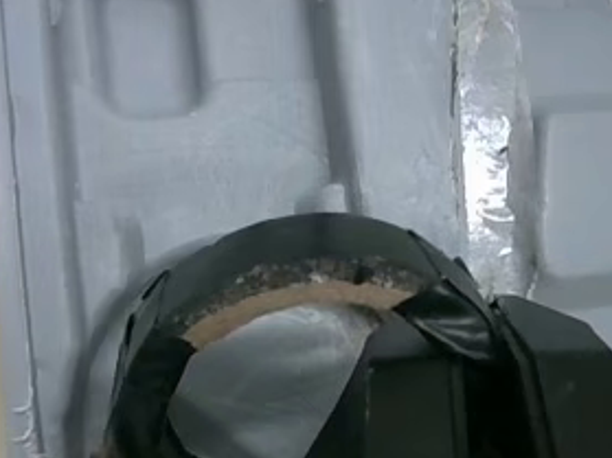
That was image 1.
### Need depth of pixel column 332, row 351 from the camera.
Roughly 11.8 centimetres from the viewpoint.

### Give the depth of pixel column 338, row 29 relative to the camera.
Somewhere near 12.5 centimetres.

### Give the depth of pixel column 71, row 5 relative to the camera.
About 12.0 centimetres from the camera.

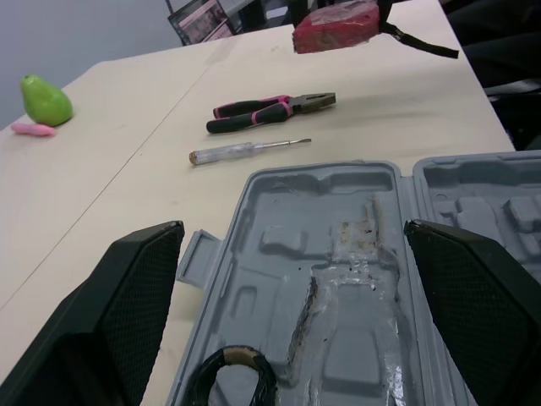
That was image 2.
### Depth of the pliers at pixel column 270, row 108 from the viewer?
Somewhere near 38.5 centimetres.

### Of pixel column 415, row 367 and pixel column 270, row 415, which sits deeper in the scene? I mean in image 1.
Pixel column 270, row 415 is deeper.

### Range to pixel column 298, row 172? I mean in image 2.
The depth is 27.0 centimetres.

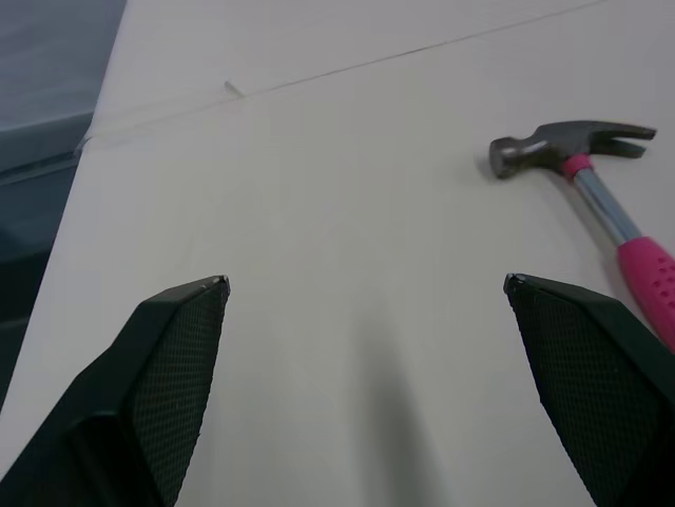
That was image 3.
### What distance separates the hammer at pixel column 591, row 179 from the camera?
About 19.9 centimetres from the camera.

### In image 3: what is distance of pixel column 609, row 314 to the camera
Pixel column 609, row 314 sits about 7.0 centimetres away.

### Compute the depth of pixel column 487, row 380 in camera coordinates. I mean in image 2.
6.8 centimetres.

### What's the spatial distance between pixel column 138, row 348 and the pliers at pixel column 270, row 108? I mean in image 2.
Around 34.7 centimetres.

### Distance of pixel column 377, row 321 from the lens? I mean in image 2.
Pixel column 377, row 321 sits about 17.8 centimetres away.

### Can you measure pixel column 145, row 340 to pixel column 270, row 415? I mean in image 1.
Close to 3.2 centimetres.

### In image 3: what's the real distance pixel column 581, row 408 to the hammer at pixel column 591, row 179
Close to 16.4 centimetres.

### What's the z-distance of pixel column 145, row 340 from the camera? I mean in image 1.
About 8.8 centimetres.

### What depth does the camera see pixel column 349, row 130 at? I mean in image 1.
Roughly 12.3 centimetres.

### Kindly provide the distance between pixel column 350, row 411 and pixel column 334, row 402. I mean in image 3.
Looks like 0.8 centimetres.

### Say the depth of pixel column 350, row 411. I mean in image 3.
Depth: 16.8 centimetres.

